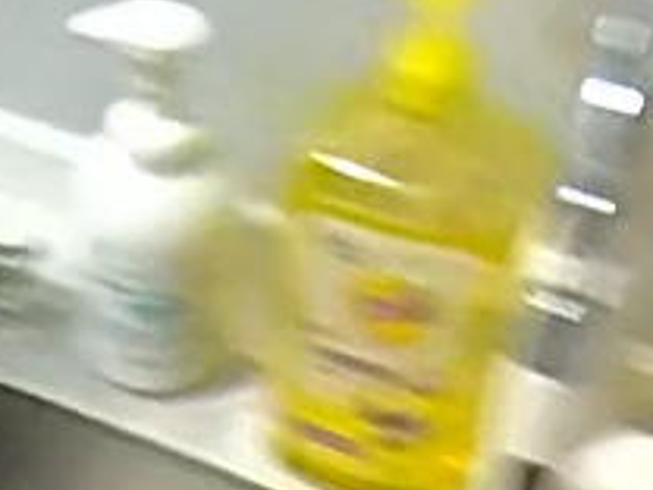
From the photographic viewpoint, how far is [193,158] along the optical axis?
837 millimetres

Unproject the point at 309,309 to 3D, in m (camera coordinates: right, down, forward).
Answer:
(-0.008, 0.029, 0.812)

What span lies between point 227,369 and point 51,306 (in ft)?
0.316

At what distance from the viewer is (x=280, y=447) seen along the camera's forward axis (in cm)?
86.8

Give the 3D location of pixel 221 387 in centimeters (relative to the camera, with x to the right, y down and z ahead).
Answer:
(-5.5, 7.5, 94.7)

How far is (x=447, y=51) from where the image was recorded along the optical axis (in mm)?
726

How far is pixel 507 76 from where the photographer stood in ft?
2.517

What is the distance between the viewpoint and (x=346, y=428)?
840mm

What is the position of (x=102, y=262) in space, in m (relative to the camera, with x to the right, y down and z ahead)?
(-0.111, 0.009, 0.903)

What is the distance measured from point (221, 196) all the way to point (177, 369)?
12.6 centimetres

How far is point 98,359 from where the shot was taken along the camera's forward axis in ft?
3.049

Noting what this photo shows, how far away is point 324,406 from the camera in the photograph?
83.3cm

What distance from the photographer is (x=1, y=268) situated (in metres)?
0.924

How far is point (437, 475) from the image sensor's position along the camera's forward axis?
84.9 centimetres
